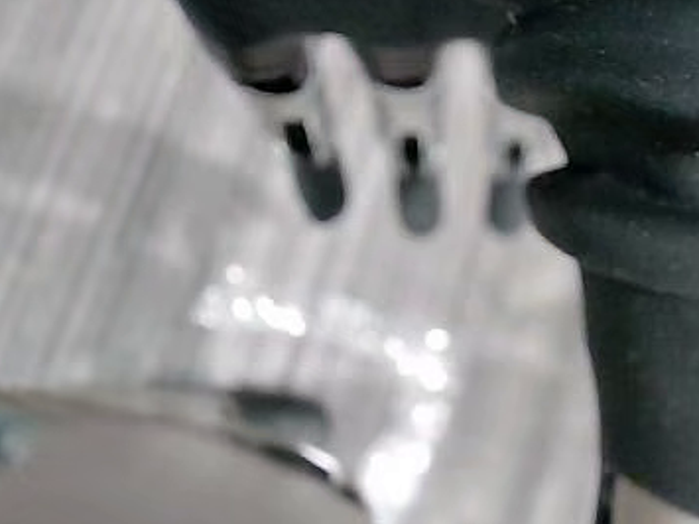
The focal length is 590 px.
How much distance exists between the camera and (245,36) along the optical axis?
0.362 ft

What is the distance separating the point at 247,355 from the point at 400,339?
0.139m

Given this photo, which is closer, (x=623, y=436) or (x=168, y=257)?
(x=623, y=436)

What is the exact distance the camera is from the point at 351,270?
1.860 ft

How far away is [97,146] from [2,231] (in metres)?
0.106

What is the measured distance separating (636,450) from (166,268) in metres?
0.531

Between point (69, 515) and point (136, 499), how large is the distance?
0.090 feet

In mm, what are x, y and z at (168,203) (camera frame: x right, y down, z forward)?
(-157, -48, 574)

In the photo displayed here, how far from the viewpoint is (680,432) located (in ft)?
0.200

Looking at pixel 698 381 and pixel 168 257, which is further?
pixel 168 257

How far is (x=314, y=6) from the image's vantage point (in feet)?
0.332

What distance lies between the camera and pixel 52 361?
0.540 m

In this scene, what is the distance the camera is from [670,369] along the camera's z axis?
2.40 inches

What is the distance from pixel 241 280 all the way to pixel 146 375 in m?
0.115

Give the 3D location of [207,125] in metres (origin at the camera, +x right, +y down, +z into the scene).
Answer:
(-0.124, -0.120, 0.591)

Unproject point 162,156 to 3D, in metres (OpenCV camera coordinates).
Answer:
(-0.162, -0.089, 0.582)

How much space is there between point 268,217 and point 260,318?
0.093 meters

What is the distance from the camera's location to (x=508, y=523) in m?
0.525

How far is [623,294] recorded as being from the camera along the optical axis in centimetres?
6.6

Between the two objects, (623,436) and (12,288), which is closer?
(623,436)

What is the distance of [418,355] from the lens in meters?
0.551
